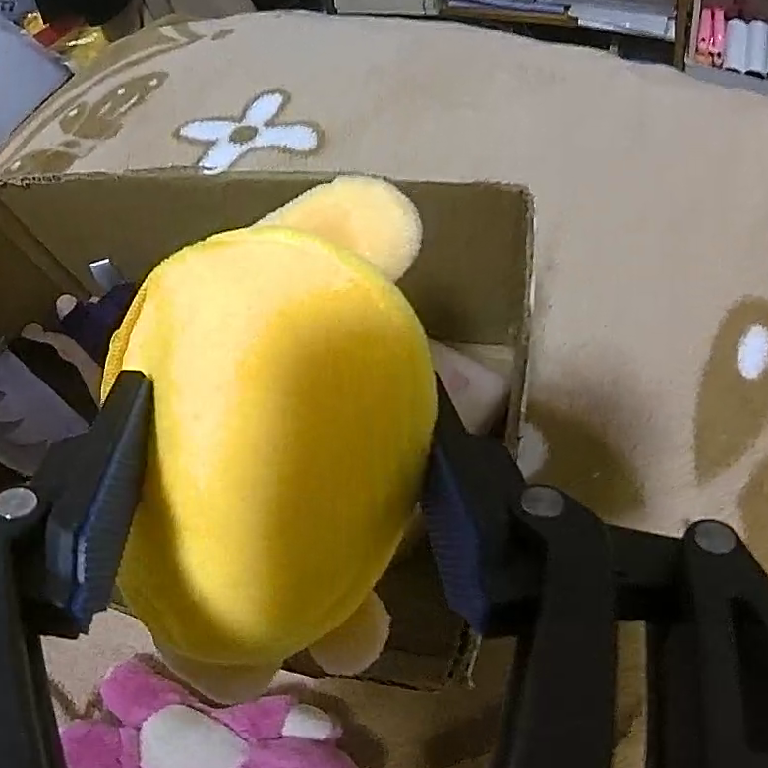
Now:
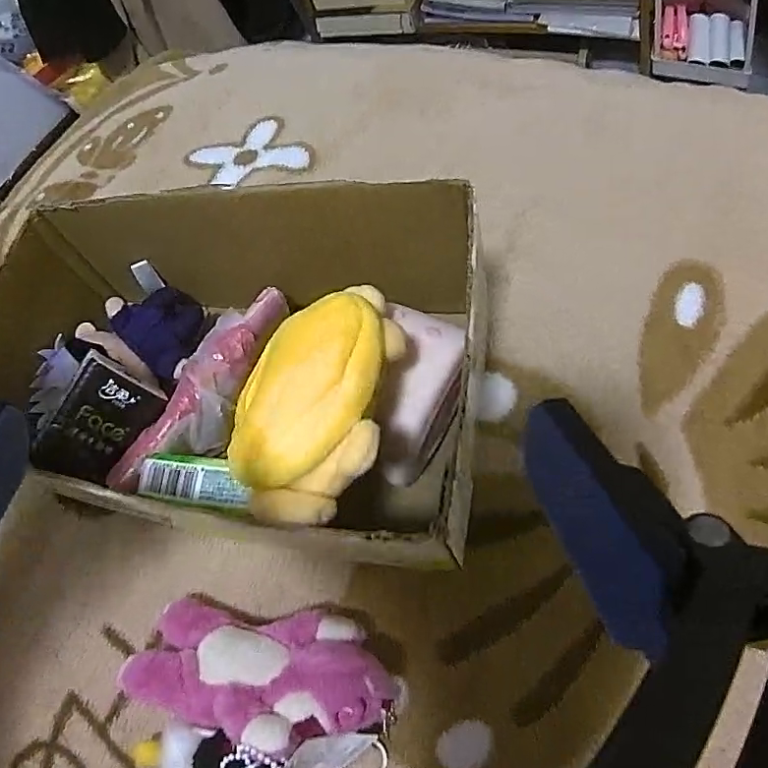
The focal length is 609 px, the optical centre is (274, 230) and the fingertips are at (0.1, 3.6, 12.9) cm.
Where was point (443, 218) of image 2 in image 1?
[492, 229]
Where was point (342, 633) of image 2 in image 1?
[314, 731]
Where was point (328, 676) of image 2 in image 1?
out of view
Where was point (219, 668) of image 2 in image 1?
[164, 757]
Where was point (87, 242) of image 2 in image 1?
[43, 225]
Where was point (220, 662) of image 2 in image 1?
[165, 750]
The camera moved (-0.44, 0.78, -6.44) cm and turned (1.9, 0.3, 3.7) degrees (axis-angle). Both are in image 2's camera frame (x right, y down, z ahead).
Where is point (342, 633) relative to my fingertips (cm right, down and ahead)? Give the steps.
Same point in image 1: (314, 731)
Lens distortion: too large to triangulate
Depth ≈ 22.0 cm
Right of the camera ≈ 2.9 cm
Down from the camera ≈ 17.5 cm
From the fingertips = (right, down, depth) - fingertips = (2.9, 17.5, 22.0) - (0.1, 3.6, 12.9) = (2.8, 13.9, 9.1) cm
Between the fingers? no
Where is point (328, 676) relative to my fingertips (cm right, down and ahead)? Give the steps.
Same point in image 1: out of view, so can't triangulate
Depth ≈ 19.6 cm
Right of the camera ≈ 2.2 cm
Down from the camera ≈ 18.0 cm
From the fingertips = (right, down, depth) - fingertips = (2.2, 18.0, 19.6) - (0.1, 3.6, 12.9) = (2.1, 14.4, 6.7) cm
Between the fingers? no
